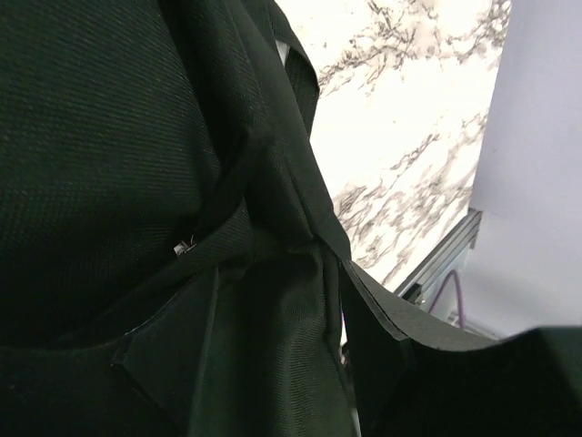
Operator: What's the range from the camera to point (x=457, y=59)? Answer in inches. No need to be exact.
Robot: 15 in
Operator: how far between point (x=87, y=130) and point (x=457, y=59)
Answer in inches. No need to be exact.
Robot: 16 in
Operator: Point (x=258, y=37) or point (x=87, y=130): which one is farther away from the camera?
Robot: point (x=258, y=37)
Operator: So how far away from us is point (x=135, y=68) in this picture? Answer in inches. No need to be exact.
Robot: 4 in
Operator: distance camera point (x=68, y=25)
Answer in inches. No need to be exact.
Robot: 3 in
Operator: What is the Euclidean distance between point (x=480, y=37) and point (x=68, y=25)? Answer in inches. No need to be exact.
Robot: 17 in
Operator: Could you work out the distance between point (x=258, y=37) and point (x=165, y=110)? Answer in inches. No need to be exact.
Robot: 2 in
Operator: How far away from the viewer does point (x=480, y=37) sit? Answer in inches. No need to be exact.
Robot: 16 in
